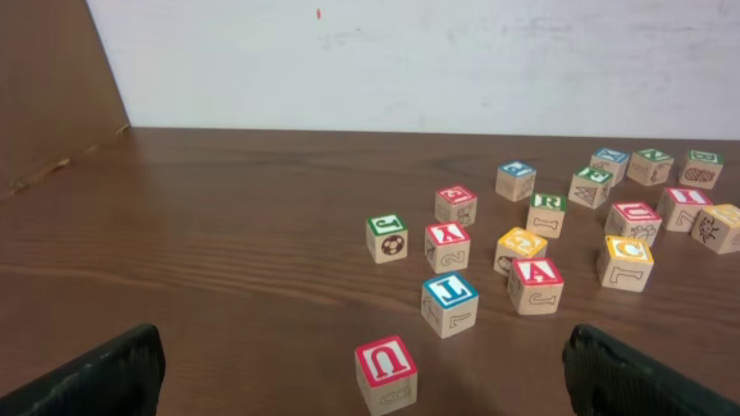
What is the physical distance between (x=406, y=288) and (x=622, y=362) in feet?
0.89

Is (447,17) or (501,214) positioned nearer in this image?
(501,214)

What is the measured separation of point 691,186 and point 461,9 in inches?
13.15

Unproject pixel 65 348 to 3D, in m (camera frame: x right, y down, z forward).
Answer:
(-0.226, 0.105, 0.302)

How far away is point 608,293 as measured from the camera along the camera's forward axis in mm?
330

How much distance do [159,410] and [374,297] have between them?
16.6 centimetres

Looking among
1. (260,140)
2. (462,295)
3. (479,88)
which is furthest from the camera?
(260,140)

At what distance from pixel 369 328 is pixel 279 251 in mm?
127

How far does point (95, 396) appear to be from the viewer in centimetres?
7.2

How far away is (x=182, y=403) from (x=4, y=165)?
1.458ft

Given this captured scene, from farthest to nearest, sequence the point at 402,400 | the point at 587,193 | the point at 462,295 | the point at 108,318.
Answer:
1. the point at 587,193
2. the point at 108,318
3. the point at 462,295
4. the point at 402,400

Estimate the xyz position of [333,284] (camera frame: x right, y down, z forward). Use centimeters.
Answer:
(-3.1, 6.4, 35.0)

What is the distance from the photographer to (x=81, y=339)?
1.011 feet

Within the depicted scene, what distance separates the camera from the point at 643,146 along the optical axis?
0.55m

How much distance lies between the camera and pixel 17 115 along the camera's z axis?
0.51 metres

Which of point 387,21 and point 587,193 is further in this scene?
point 387,21

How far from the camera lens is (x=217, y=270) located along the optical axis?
371 mm

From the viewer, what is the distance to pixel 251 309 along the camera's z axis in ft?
1.08

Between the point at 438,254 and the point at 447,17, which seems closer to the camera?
the point at 438,254

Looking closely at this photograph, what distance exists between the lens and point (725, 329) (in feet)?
0.97

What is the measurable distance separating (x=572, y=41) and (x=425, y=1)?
7.55 inches

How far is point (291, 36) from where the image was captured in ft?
1.88

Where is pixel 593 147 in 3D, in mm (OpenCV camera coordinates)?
(294, -79, 550)
